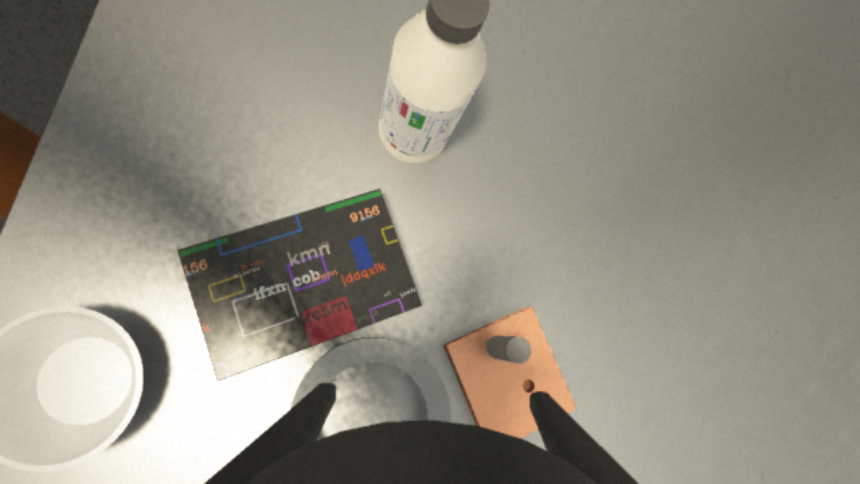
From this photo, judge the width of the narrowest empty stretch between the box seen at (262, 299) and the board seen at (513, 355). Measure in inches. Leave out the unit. 1.3
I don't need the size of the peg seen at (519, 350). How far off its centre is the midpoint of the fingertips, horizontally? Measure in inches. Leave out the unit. 3.3
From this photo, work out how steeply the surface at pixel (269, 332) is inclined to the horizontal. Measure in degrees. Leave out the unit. 0
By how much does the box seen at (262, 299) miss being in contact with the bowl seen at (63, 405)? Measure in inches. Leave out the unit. 1.4
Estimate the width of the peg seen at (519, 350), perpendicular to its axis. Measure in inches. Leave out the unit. 0.7
